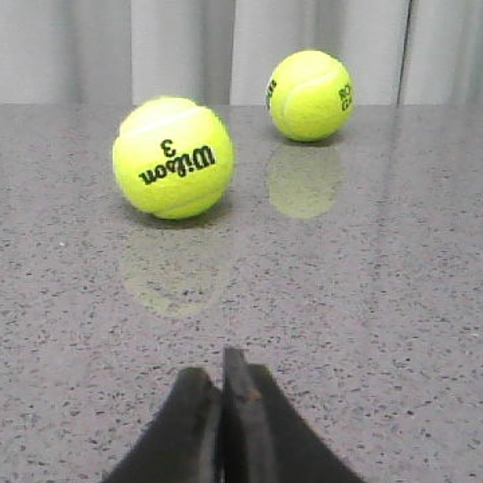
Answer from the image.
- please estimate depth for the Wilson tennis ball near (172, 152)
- That's 35.9 cm.
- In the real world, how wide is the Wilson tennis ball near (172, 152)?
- It's about 6.9 cm across.
